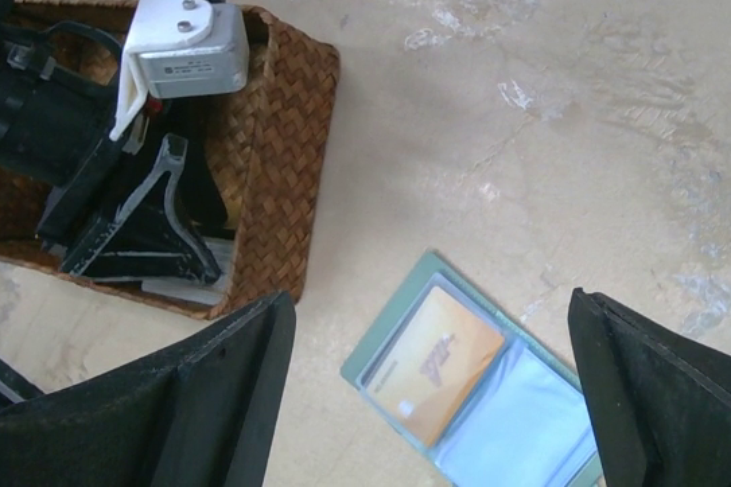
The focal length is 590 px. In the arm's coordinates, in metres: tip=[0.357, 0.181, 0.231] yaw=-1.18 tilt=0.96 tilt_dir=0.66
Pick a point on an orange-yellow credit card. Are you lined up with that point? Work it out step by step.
Orange-yellow credit card: pixel (431, 366)
Going straight down, the gripper lands at: (562, 289)
Offset right in the image ≈ -0.081 m
Offset up in the image ≈ -0.047 m
Image right, in the arm's axes = (cos(yaw), sin(yaw)) = (cos(-1.18), sin(-1.18)) = (0.381, -0.925)
Image up, in the arm's axes = (-sin(yaw), cos(yaw)) = (0.925, 0.381)
Move = offset right * image right + offset up * image up = -0.081 * (0.381, -0.925) + (-0.047) * (0.925, 0.381) = (-0.074, 0.057) m
New position = tip + move = (0.357, 0.181) + (-0.074, 0.057) = (0.283, 0.238) m
Distance to move = sqrt((-0.074)^2 + 0.057^2) = 0.093 m
Lined up (within 0.02 m)? 0.093 >= 0.02, so no
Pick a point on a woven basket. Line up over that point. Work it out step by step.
Woven basket: pixel (268, 123)
Going straight down, the gripper lands at: (562, 289)
Offset right in the image ≈ -0.156 m
Offset up in the image ≈ 0.098 m
Image right, in the arm's axes = (cos(yaw), sin(yaw)) = (cos(-1.18), sin(-1.18)) = (0.381, -0.925)
Image up, in the arm's axes = (-sin(yaw), cos(yaw)) = (0.925, 0.381)
Move = offset right * image right + offset up * image up = -0.156 * (0.381, -0.925) + 0.098 * (0.925, 0.381) = (0.031, 0.182) m
New position = tip + move = (0.357, 0.181) + (0.031, 0.182) = (0.388, 0.363) m
Distance to move = sqrt(0.031^2 + 0.182^2) = 0.185 m
Lined up before the move (within 0.02 m)? 0.185 >= 0.02, so no
